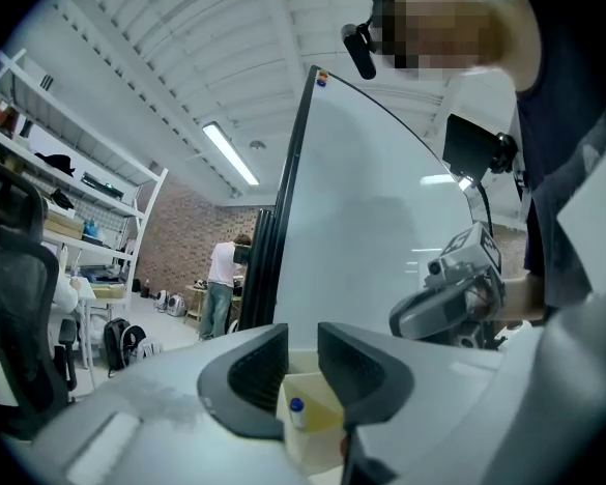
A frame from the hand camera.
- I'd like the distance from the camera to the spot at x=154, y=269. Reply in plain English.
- The camera is 2.953 m from the spot at x=154, y=269.
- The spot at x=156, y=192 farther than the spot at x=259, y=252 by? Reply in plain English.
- About 1.017 m.
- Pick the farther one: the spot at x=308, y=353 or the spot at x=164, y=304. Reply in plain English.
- the spot at x=164, y=304
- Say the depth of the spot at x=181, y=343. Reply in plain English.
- Approximately 1.486 m.
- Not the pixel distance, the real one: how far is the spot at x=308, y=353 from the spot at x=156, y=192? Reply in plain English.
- They're about 1.919 m apart.
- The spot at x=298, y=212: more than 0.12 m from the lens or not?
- Yes
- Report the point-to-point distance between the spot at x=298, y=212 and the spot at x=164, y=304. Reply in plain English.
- Around 3.805 m.
